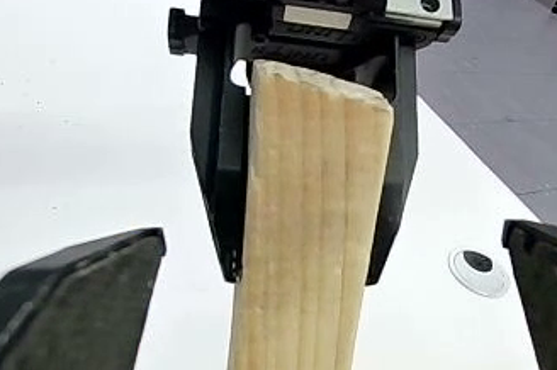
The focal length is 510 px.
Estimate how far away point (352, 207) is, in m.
0.131
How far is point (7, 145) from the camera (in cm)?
40.6
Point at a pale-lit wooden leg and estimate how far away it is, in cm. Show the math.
Location: (318, 129)
Endpoints: (235, 303), (358, 314)
Size in the image = sqrt((358 - 235)^2 + (314 - 303)^2) = 123 px
Actual size: about 3.3 cm
Depth = focal length * actual size / size in the image = 510 * 3.3 / 123 = 13.7 cm
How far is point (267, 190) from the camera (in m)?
0.126
